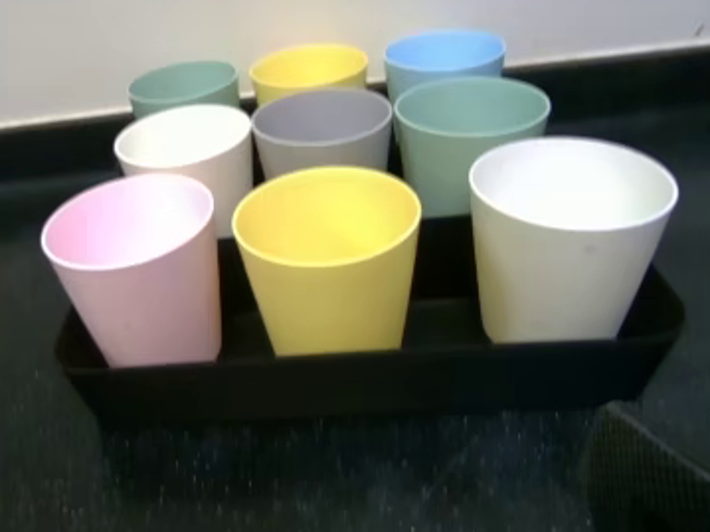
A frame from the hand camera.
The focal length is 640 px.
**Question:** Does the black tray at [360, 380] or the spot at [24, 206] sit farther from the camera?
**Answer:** Out of the black tray at [360, 380] and the spot at [24, 206], the one further from the camera is the spot at [24, 206].

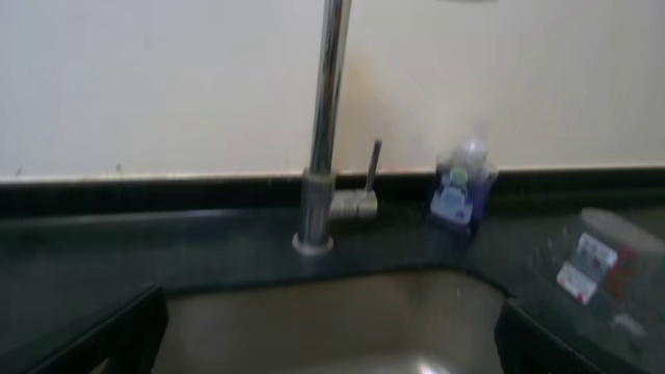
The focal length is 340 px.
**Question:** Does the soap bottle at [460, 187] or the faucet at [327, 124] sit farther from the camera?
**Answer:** Out of the soap bottle at [460, 187] and the faucet at [327, 124], the one further from the camera is the soap bottle.

